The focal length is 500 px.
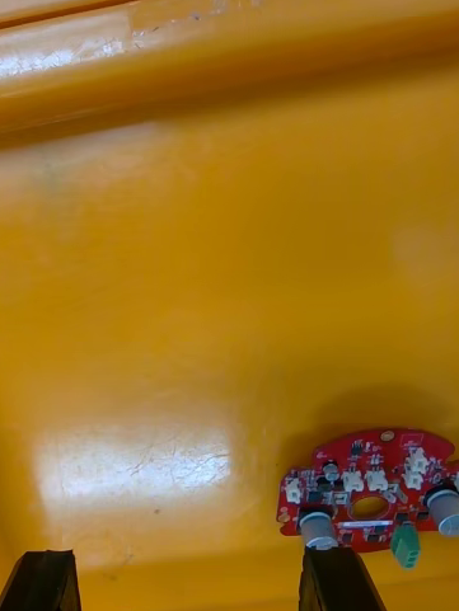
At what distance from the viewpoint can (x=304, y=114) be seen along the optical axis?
0.625 feet

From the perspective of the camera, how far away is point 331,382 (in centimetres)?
23.1

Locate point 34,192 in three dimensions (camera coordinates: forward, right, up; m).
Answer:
(0.192, -0.076, 0.044)

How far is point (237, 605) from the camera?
27.6 centimetres

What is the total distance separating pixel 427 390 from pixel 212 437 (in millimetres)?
102

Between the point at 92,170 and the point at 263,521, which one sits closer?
the point at 92,170

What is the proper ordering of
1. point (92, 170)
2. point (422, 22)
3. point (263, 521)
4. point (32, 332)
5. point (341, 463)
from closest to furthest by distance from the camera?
1. point (422, 22)
2. point (92, 170)
3. point (32, 332)
4. point (341, 463)
5. point (263, 521)

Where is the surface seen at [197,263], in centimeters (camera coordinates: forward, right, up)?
(20.7, -1.3, 1.7)

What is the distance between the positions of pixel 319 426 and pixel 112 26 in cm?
18.6

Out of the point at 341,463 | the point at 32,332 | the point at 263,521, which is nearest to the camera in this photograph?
the point at 32,332

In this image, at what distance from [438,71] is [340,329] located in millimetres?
104

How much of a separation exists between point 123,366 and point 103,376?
0.035 feet

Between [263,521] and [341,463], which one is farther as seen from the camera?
[263,521]

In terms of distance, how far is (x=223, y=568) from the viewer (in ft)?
0.873

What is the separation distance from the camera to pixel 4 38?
11.9 centimetres

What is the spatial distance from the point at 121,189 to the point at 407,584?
0.260 m

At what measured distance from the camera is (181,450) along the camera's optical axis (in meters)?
0.238

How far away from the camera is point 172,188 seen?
195 mm

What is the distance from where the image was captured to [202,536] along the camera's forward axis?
0.846 ft

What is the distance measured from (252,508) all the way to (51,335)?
134 mm

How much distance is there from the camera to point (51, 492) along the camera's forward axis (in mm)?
242

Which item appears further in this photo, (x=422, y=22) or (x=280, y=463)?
(x=280, y=463)

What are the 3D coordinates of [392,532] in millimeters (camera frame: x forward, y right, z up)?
(259, 84, -118)
